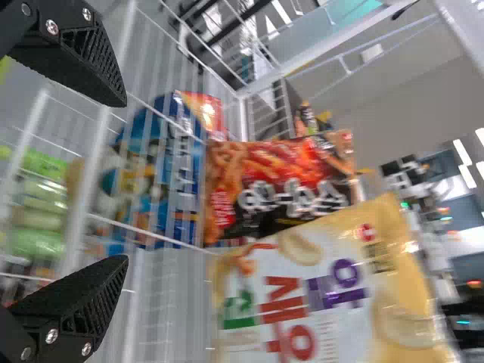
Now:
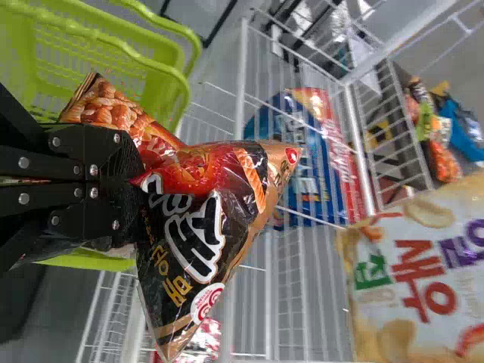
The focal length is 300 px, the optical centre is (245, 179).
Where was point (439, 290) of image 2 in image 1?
[301, 334]
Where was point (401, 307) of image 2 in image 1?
[264, 351]
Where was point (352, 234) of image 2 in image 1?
[226, 264]
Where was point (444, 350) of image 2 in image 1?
out of view
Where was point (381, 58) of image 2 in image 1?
[277, 78]
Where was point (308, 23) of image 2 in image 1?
[218, 29]
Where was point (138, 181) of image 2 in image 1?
out of view
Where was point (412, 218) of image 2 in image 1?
[284, 253]
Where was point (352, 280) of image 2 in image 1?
[219, 316]
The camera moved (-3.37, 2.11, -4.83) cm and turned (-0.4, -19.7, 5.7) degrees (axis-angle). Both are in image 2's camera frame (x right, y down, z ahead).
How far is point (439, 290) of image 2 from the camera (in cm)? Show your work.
Same point in image 1: (301, 334)
Lens distortion: small
With the camera's turn undone = (301, 334) rotated by (0.4, 19.7, -5.7) degrees = (438, 341)
Parallax in y = 341 - 290 = 51 px
Pixels from centre = 341 - 179 = 162 px
Depth = (focal length * move down - pixels from centre * move ahead) / parallax = (300 * 2.11 - 162 * (-4.83)) / 51 = (633 - (-782.46)) / 51 = 1415.46 / 51 = 27.8 cm
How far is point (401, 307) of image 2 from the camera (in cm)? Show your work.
Same point in image 1: (264, 351)
Lens distortion: small
With the camera's turn undone = (264, 351) rotated by (0.4, 19.7, -5.7) degrees = (393, 356)
Parallax in y = 356 - 307 = 49 px
Pixels from centre = 356 - 179 = 177 px
Depth = (focal length * move down - pixels from centre * move ahead) / parallax = (300 * 2.11 - 177 * (-4.83)) / 49 = (633 - (-854.91)) / 49 = 1487.91 / 49 = 30.4 cm
